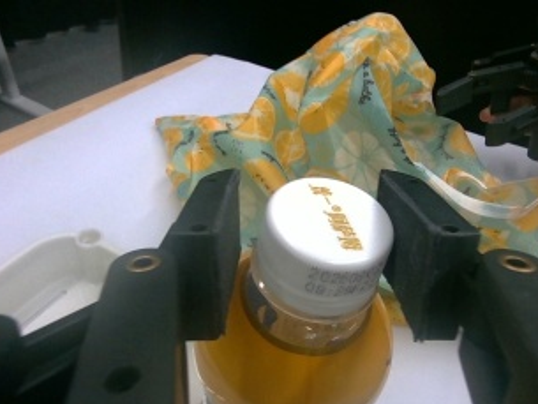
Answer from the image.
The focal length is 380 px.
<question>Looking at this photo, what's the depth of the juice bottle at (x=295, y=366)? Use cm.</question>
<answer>9.6</answer>
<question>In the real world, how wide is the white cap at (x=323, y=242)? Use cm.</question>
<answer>2.9</answer>
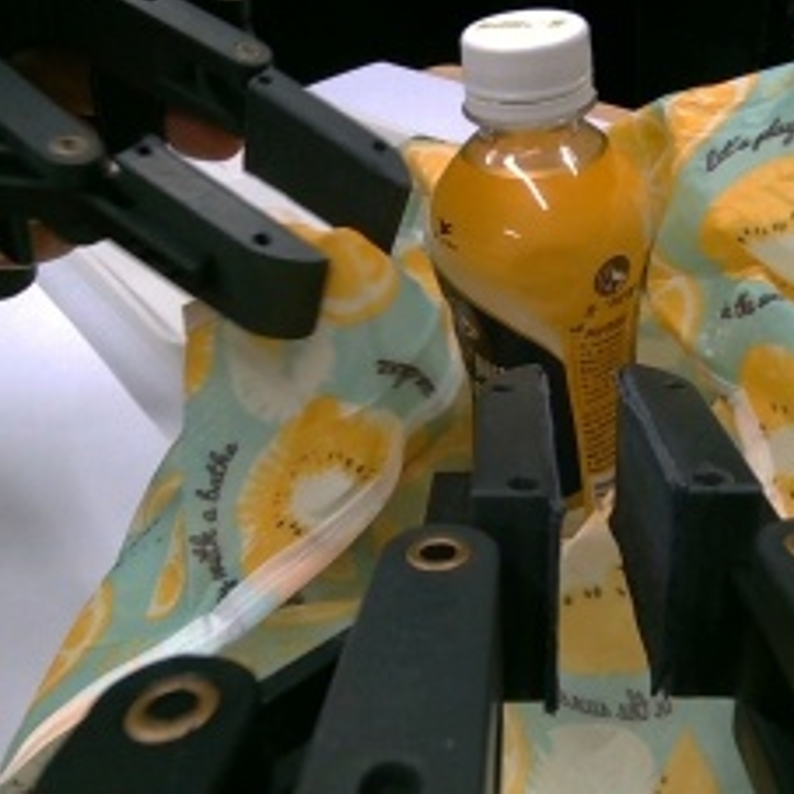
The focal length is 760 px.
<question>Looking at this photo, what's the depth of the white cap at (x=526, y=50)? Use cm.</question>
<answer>16.9</answer>
